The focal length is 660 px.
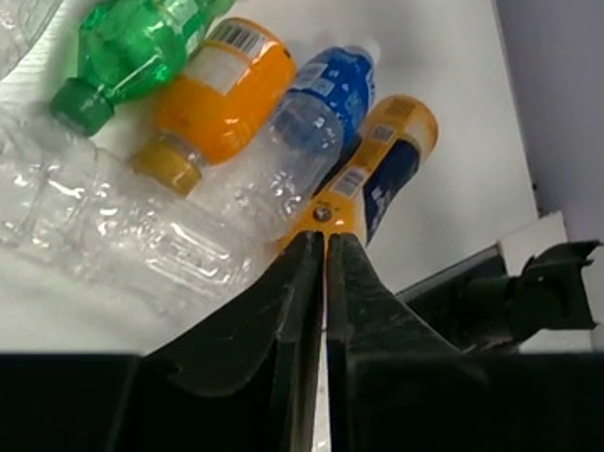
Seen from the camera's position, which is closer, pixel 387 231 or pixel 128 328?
pixel 128 328

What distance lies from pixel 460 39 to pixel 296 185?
391 millimetres

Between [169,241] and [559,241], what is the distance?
2.049ft

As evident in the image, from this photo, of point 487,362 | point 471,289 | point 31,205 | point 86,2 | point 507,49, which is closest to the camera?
point 487,362

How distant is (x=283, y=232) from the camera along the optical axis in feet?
1.548

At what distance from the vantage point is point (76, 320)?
1.273 ft

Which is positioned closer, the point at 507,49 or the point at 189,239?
the point at 189,239

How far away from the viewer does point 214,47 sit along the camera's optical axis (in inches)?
16.17

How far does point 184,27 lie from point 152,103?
0.066 metres

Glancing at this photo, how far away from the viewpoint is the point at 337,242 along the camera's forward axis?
132 mm

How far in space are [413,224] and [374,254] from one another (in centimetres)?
7.1

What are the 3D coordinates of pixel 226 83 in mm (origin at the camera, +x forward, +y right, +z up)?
(402, -46, 88)

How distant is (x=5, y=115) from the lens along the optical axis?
36.6 centimetres

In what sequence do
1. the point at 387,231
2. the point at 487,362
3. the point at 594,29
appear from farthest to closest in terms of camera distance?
the point at 594,29 → the point at 387,231 → the point at 487,362

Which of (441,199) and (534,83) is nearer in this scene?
(441,199)

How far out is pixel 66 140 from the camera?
1.270 ft

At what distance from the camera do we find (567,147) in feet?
2.802

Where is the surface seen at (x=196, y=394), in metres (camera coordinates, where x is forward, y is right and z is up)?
(0.042, -0.006, -0.010)

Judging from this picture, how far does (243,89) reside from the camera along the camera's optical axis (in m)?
0.406

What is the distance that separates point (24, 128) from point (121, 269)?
0.325 feet

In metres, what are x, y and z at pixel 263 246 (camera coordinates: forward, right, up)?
(0.474, -0.027, -0.014)

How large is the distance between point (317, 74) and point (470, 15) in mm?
374

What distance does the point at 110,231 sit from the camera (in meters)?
0.403
